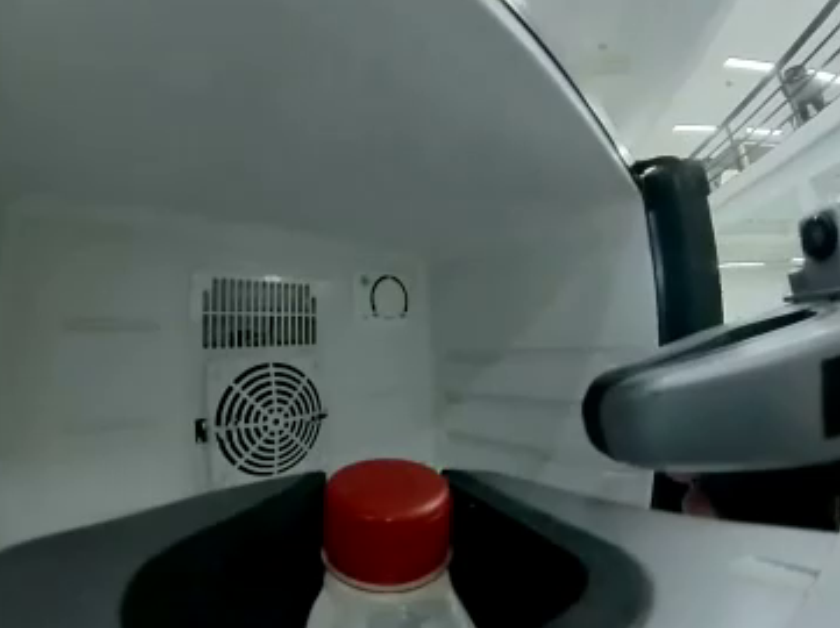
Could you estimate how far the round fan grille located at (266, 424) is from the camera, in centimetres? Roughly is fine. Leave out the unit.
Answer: 23
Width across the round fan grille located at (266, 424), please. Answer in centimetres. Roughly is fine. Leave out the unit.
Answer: 8
